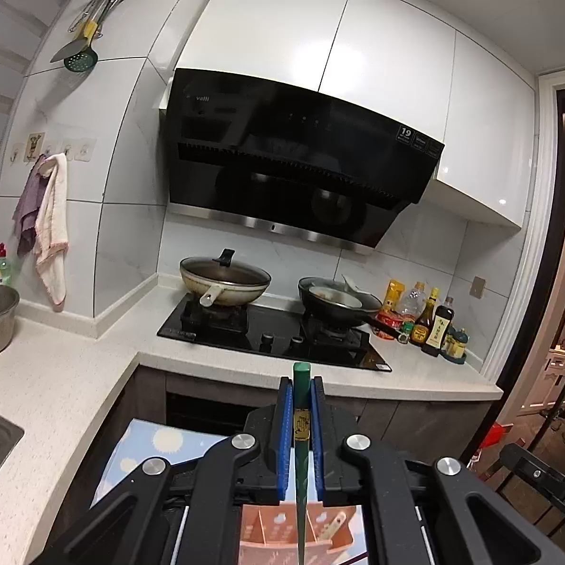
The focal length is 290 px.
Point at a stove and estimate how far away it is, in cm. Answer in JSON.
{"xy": [251, 329], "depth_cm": 100.1}
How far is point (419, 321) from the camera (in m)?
1.253
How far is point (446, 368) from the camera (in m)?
1.080
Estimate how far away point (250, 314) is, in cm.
112.4
